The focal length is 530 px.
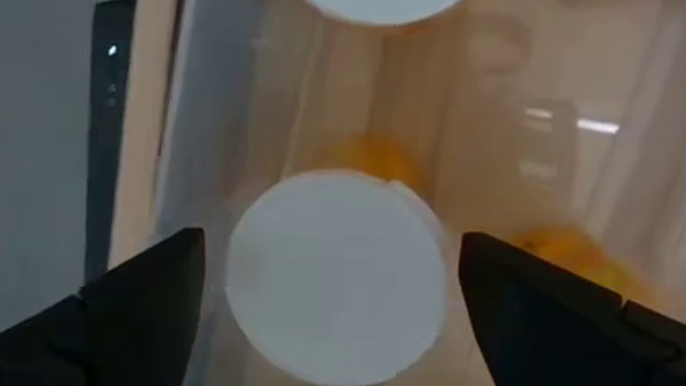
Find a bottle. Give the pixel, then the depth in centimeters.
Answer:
(336,282), 8.6 centimeters

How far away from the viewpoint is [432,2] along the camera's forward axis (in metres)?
0.079

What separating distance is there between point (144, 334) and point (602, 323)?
0.061 m

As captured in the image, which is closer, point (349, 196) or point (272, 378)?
point (349, 196)

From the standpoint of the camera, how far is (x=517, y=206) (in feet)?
0.508

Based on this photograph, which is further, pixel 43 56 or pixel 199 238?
pixel 43 56

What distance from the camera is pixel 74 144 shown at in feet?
0.578

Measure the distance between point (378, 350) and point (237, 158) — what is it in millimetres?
86

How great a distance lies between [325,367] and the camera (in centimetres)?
9.0

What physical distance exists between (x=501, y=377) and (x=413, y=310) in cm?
2.2

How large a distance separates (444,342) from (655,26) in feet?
0.346

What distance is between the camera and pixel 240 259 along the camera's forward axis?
86 millimetres

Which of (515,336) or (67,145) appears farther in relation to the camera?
(67,145)

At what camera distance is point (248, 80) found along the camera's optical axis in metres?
0.150

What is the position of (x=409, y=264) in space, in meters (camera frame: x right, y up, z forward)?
(0.010, -0.011, 0.086)

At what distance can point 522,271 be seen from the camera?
0.088 meters

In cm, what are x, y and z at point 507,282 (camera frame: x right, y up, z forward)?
(2.7, -1.5, 9.0)

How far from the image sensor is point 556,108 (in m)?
0.147
